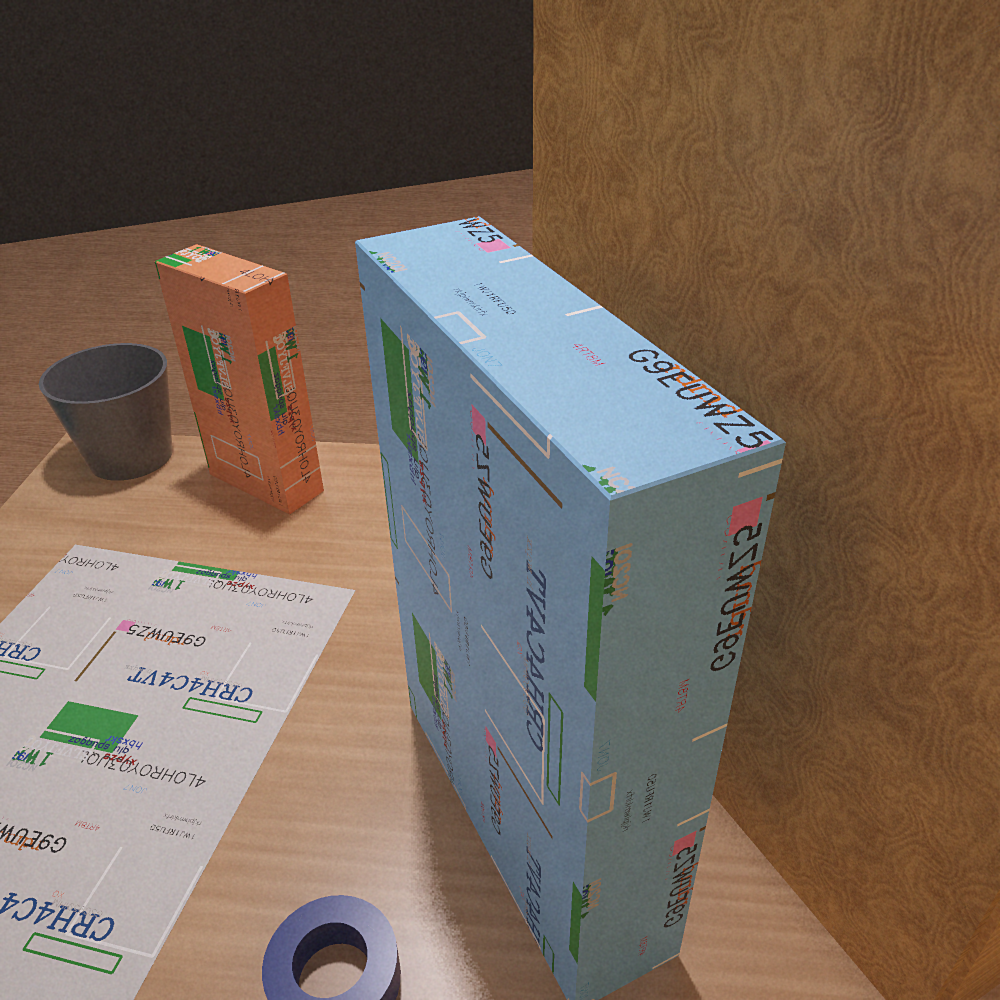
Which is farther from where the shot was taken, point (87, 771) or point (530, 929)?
point (87, 771)

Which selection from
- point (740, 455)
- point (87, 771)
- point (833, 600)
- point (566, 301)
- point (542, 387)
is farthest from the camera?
point (87, 771)

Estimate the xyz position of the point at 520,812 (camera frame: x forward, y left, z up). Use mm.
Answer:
(371, -8, -128)

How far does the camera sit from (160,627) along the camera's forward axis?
57.2 centimetres

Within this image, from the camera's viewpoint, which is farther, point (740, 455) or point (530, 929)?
point (530, 929)

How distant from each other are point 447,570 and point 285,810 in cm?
18.7

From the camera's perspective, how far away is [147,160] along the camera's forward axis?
2.869m

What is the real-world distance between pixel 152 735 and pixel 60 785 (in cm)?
5.1

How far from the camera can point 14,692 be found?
1.746ft

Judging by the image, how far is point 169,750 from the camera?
0.497 metres

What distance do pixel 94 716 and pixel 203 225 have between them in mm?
2738

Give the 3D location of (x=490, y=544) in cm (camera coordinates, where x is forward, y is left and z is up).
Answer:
(30.9, 0.3, -1.5)

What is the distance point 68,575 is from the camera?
61.3 cm

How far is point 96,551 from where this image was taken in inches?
24.90

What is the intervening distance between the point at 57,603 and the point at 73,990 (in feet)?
0.867

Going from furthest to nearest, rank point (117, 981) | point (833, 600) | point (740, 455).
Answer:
point (117, 981) → point (833, 600) → point (740, 455)

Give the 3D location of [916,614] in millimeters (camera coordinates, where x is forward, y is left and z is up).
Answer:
(304, -140, -38)

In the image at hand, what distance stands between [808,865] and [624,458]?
0.272m

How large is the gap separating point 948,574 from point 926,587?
1.1 centimetres

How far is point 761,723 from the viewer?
40.8 cm

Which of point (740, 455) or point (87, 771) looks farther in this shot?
point (87, 771)

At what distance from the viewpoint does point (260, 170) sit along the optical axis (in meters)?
3.009

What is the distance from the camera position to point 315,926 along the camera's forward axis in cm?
39.8
